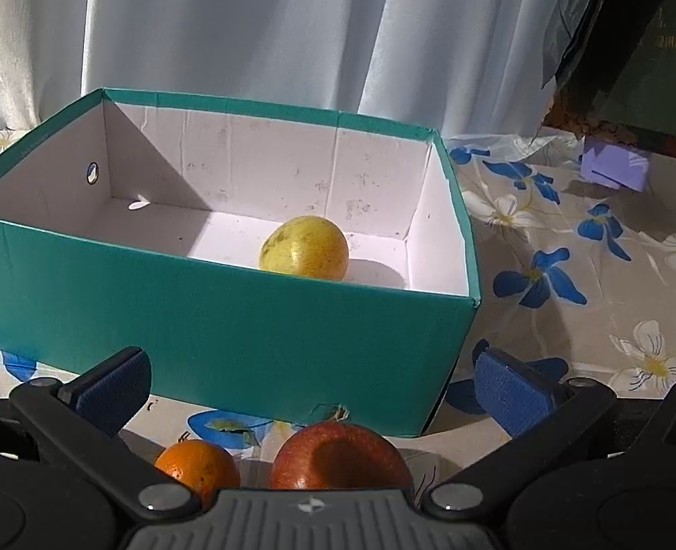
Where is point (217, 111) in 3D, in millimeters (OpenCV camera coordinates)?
(-97, -131, 377)

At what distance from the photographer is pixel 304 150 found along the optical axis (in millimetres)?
394

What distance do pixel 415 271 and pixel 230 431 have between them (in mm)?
195

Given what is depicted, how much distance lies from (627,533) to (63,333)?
0.28 m

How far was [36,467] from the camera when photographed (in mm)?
57

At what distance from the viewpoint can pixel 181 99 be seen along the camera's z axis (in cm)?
37.2

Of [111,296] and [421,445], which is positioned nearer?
[111,296]

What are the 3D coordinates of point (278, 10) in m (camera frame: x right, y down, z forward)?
(-0.067, -0.302, 0.511)

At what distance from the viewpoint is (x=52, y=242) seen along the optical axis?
0.21 m

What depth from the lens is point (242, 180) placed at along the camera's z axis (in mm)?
414

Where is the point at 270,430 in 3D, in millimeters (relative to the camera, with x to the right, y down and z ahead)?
(-37, 89, 273)

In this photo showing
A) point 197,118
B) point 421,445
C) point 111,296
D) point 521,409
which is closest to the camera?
point 521,409

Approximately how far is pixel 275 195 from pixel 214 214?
0.192ft

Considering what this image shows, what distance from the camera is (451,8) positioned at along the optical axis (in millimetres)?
518

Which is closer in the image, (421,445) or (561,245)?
(421,445)

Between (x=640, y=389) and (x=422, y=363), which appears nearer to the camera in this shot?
(x=422, y=363)

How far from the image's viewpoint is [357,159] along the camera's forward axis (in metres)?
0.40

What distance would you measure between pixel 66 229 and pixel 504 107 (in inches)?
21.68

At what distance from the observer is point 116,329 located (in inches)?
9.50

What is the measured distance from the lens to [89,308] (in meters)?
0.23

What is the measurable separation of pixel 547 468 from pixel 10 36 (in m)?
0.62

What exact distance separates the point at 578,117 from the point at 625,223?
0.555 ft

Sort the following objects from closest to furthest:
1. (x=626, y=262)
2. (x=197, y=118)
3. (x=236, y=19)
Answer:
(x=197, y=118), (x=626, y=262), (x=236, y=19)
